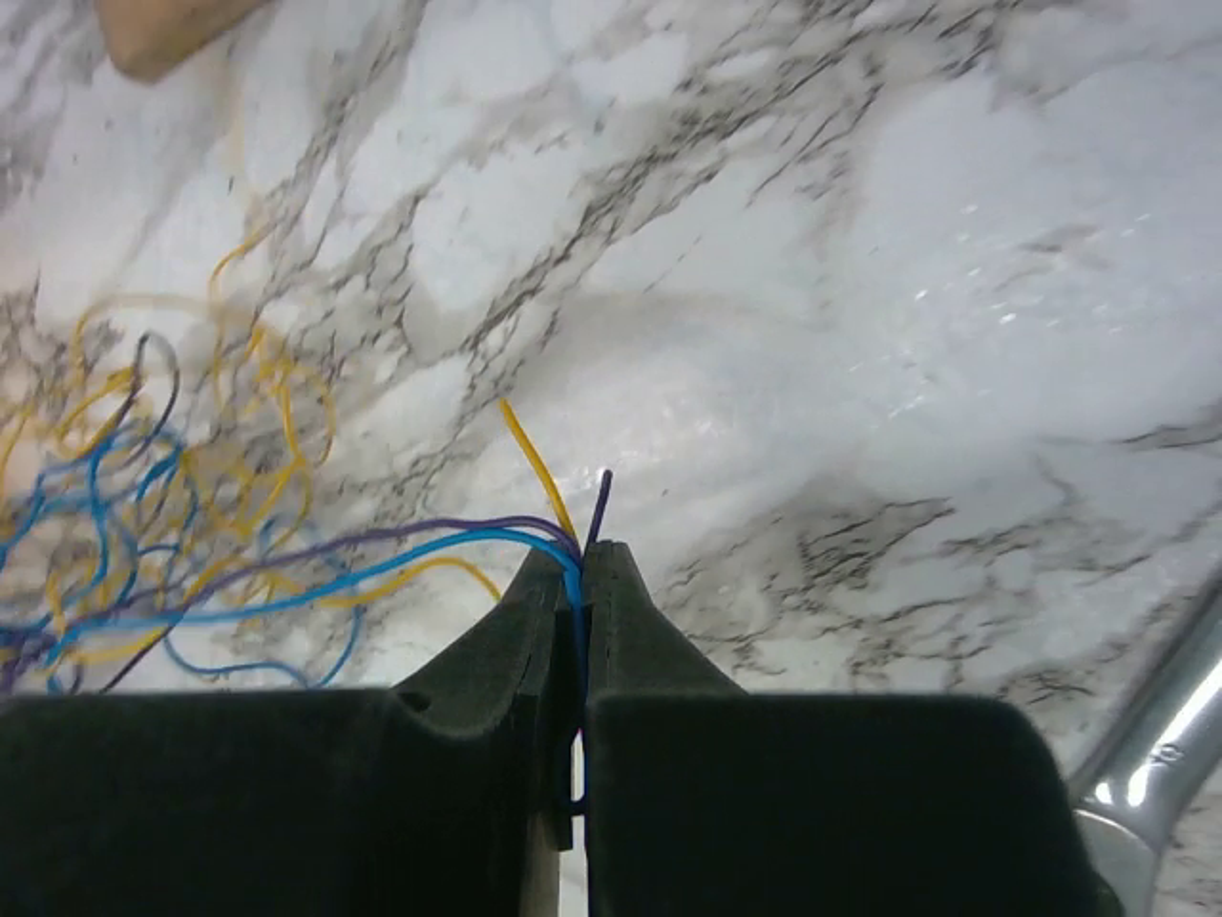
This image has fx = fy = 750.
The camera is 20.3 centimetres above the work surface.
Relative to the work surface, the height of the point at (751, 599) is 0.0 centimetres.
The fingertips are 6.9 centimetres off the work surface.
